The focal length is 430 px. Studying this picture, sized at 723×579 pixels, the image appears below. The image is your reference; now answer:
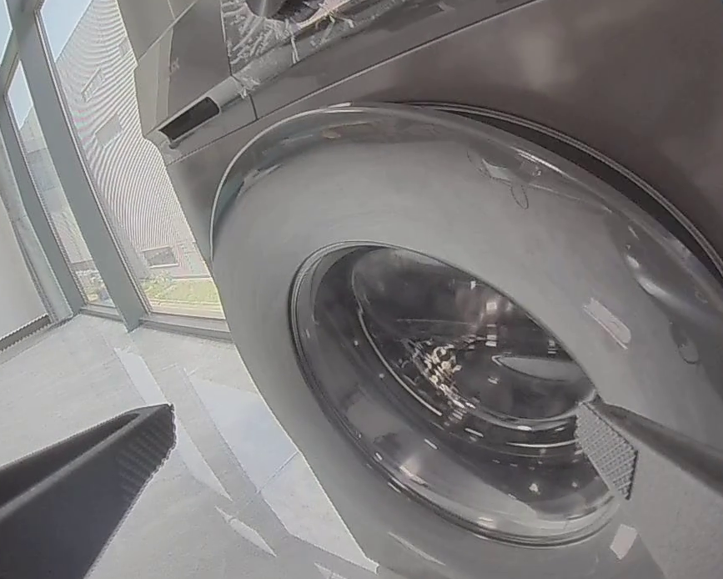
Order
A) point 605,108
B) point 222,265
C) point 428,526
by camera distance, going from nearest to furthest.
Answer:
point 605,108 < point 222,265 < point 428,526

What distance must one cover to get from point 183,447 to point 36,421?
1073mm

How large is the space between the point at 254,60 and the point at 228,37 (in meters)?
0.038

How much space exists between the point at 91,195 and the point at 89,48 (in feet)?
2.887

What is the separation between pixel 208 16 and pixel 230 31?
0.039 metres

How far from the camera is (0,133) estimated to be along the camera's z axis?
2.698 metres

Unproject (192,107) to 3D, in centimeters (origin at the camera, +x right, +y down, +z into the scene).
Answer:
(-15.6, -15.9, 35.3)

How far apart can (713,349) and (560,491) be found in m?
0.220

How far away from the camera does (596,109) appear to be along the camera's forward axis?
17.3 cm

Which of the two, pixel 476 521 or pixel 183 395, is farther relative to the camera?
pixel 183 395

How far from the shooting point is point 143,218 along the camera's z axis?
200.2 centimetres

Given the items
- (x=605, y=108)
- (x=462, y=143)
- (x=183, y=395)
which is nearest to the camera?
(x=605, y=108)

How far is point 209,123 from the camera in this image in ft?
1.168

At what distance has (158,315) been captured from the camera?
2480 millimetres

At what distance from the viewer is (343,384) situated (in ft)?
1.534

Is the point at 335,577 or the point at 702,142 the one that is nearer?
the point at 702,142

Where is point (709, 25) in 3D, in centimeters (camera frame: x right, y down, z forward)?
(14.4, -10.0, 12.3)

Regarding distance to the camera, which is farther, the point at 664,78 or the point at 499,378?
the point at 499,378

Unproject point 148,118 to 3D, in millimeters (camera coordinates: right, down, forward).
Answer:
(-235, -176, 417)

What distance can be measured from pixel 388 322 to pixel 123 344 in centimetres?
234.1

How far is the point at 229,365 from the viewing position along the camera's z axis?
5.470 feet

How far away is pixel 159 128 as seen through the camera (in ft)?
1.343

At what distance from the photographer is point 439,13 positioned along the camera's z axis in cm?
18.8
